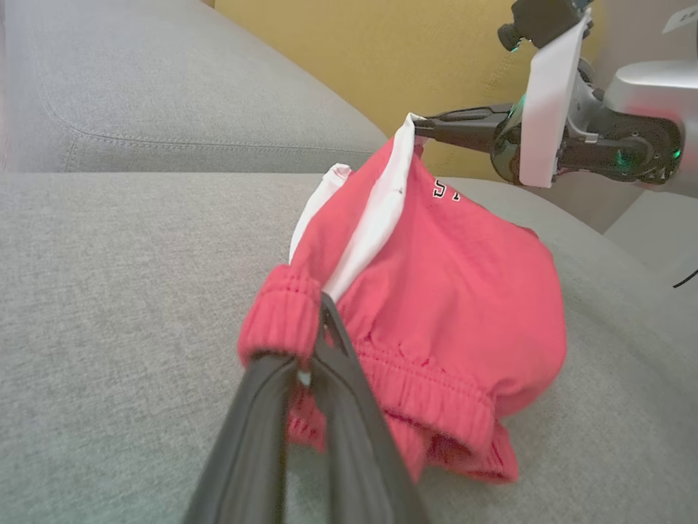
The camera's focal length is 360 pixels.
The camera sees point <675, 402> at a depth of 26.8 cm.
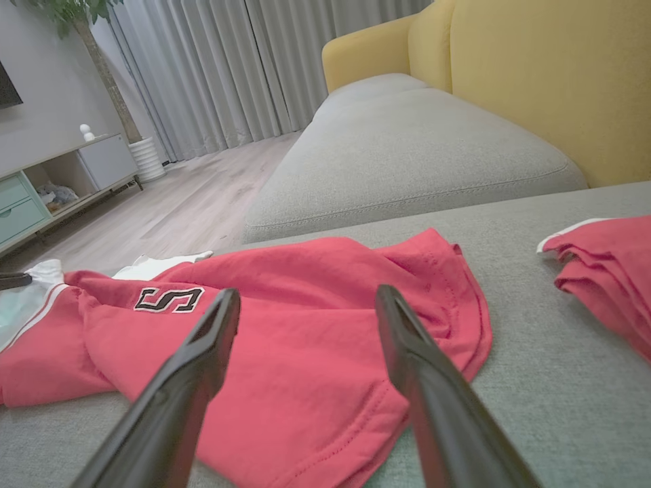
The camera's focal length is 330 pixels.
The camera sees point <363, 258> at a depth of 22.5 cm.
